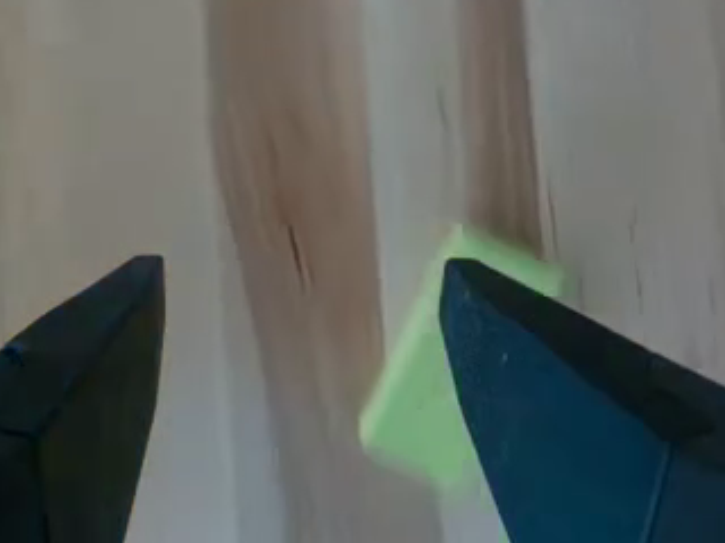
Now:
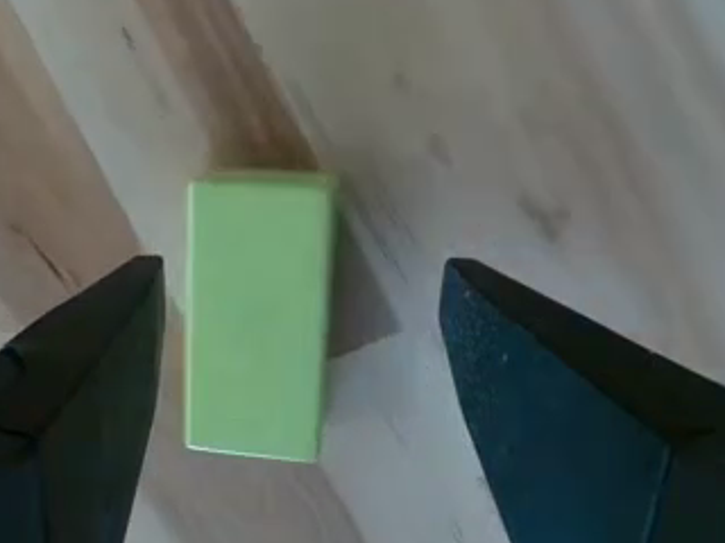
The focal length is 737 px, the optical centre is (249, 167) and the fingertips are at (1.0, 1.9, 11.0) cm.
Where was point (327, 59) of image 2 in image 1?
[583, 179]
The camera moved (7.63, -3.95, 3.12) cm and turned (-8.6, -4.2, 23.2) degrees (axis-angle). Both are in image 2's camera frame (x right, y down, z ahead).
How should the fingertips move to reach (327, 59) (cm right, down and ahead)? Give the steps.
Match in image 1: (583, 179)
Lens distortion: small
Corrected for the turn = (583, 179) rotated by (8.6, 4.2, -23.2) degrees = (611, -83)
Disparity in x = 611 - 327 = 284 px
Pixels from centre = 611 - 249 = 362 px
Depth = (focal length * move right - pixels from centre * move ahead) / disparity = (737 * 7.63 - 362 * 3.12) / 284 = (5623.31 - 1129.44) / 284 = 4493.87 / 284 = 15.8 cm
Right of the camera = (x - centre x) * depth / focal length = (327 - 249) * 15.8 / 737 = 1.7 cm
Down from the camera = (y - centre y) * depth / focal length = (59 - 167) * 15.8 / 737 = -2.3 cm
From the fingertips = (right, down, depth) - fingertips = (1.7, -2.3, 15.8) - (1.0, 1.9, 11.0) = (0.7, -4.2, 4.8) cm
Between the fingers? no
